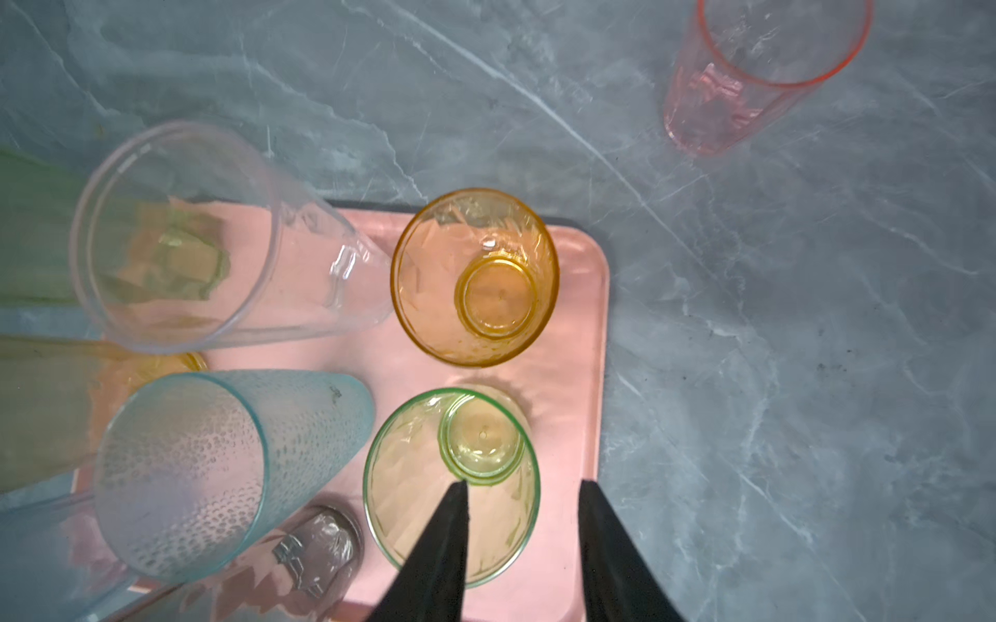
Report the distance the tray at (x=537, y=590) lies ahead of the fingertips along the gripper's heading. Report lengths in cm.
=> 6.7
I'd like to know the vertical offset, gripper frame, from my fingers' line to the tray. Report lengths in cm.
=> down 18.6
Where does the tray sit laterally compared with the fingertips, in cm?
=> right 1.3
